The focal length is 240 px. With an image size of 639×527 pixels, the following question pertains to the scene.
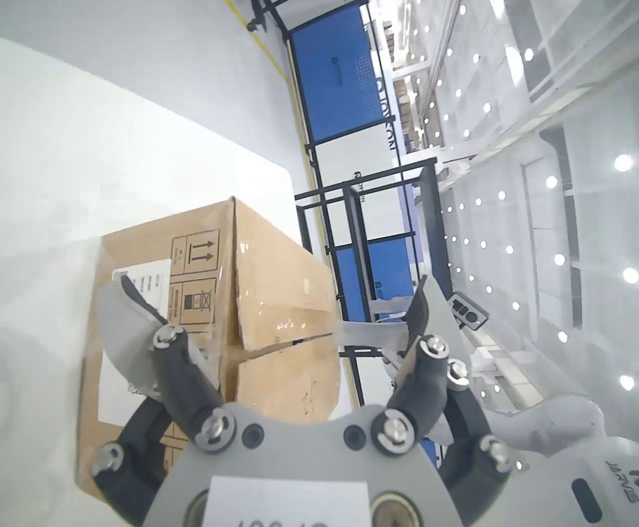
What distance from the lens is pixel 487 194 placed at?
4.77 m

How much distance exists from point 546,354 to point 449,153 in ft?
12.93

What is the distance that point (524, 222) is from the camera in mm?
4110

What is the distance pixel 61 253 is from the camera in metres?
0.20

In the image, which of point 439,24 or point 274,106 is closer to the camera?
point 274,106

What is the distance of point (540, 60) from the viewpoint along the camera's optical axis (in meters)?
2.86

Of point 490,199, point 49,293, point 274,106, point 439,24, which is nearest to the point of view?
point 49,293

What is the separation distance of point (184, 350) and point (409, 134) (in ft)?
16.86

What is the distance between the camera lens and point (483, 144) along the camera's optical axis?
4161mm

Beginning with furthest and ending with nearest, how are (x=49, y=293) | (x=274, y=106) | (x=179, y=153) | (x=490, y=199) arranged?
(x=490, y=199)
(x=274, y=106)
(x=179, y=153)
(x=49, y=293)

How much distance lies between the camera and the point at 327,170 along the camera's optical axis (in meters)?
3.03

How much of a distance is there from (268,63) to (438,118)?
11.306ft

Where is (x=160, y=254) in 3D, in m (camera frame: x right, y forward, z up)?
(-0.117, 0.190, 0.011)

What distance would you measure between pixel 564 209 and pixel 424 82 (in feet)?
10.11

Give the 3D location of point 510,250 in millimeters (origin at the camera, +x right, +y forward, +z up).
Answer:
(3912, 4389, 326)

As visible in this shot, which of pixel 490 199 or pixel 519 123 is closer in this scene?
pixel 519 123

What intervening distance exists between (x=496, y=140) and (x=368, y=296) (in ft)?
15.60

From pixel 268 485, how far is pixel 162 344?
54 mm

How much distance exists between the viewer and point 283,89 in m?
2.62

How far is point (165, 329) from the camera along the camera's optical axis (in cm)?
8.1

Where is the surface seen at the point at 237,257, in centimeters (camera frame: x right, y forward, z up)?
(-4.7, 16.6, 0.7)

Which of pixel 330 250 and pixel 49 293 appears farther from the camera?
pixel 330 250

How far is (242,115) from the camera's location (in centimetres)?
177.4
